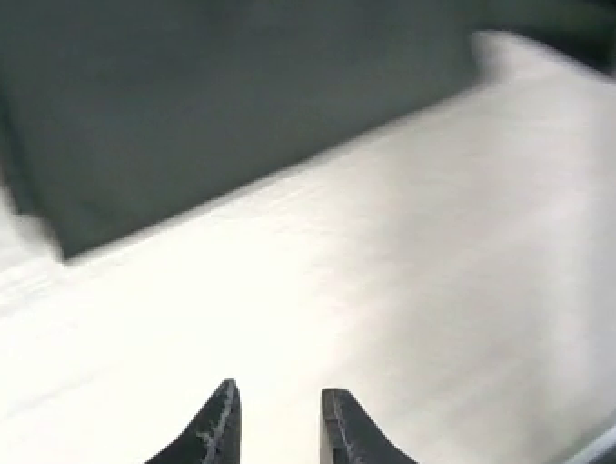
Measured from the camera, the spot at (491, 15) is 314 mm away.
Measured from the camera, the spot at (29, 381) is 272 mm away.
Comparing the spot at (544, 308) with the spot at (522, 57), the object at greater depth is the spot at (544, 308).
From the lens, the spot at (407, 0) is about 326 mm away.
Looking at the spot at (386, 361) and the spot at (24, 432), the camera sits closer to the spot at (24, 432).
